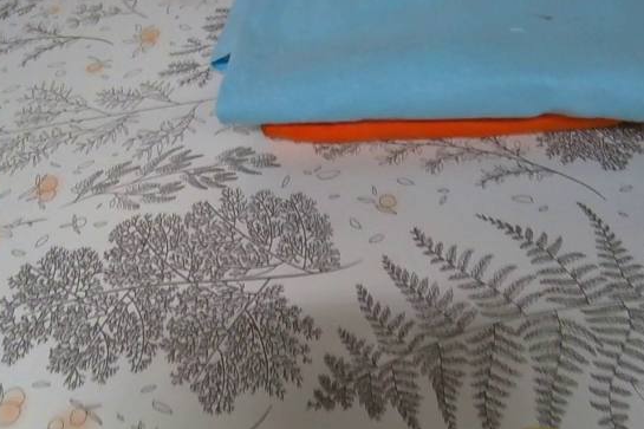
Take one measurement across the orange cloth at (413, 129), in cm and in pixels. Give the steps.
Physical span ≈ 16.5 cm
Opposite edges: (266, 135), (622, 122)
Span in the image = √((622 - 266)² + (135 - 122)²) = 356 px
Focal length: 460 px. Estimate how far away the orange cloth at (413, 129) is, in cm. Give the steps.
Depth = focal length × physical span / span in the image = 460 × 16.5 / 356 = 21.3 cm
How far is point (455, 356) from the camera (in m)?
0.171
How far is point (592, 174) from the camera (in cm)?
20.5
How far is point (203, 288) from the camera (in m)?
0.199
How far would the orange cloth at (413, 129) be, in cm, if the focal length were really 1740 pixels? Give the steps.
Depth = focal length × physical span / span in the image = 1740 × 16.5 / 356 = 80.6 cm
